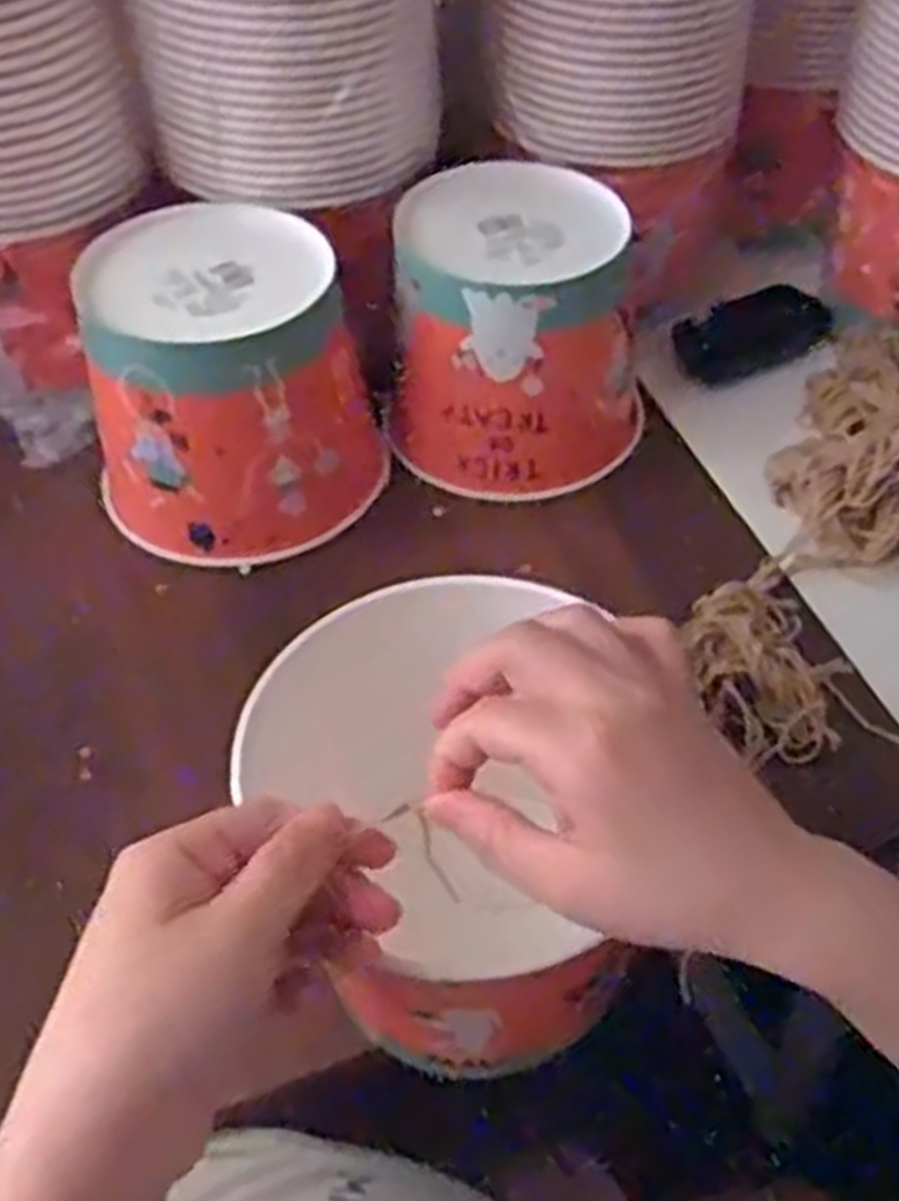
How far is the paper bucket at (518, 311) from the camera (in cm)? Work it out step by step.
Endpoints: (518, 160), (518, 504)
Real size ≈ 19.8 cm
Size in the image = 504 - 160 = 344 px
Focal length ≈ 1190 px
Distance from the camera = focal length * real size / size in the image = 1190 * 19.8 / 344 = 68.5 cm
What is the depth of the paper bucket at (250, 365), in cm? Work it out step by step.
Endpoints: (230, 203), (230, 568)
Real size ≈ 19.9 cm
Size in the image = 568 - 203 = 365 px
Distance from the camera = focal length * real size / size in the image = 1190 * 19.9 / 365 = 64.9 cm
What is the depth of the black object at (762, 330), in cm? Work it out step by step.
Endpoints: (677, 364), (829, 305)
Real size ≈ 10.9 cm
Size in the image = sqrt((829 - 677)^2 + (364 - 305)^2) = 163 px
Distance from the camera = focal length * real size / size in the image = 1190 * 10.9 / 163 = 79.6 cm
